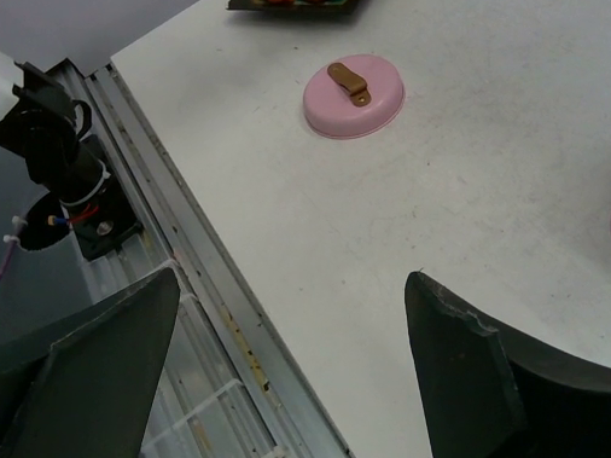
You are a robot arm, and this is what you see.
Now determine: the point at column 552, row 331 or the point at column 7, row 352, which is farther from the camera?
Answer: The point at column 552, row 331
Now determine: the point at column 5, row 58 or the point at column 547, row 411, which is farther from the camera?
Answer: The point at column 5, row 58
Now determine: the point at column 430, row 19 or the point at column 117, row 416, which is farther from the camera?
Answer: The point at column 430, row 19
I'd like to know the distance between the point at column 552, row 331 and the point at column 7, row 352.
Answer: 33.8 centimeters
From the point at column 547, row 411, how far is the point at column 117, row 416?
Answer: 8.6 centimeters
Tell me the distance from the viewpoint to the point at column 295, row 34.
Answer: 62.2 centimeters
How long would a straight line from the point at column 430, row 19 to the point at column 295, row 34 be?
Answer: 17.6 centimeters
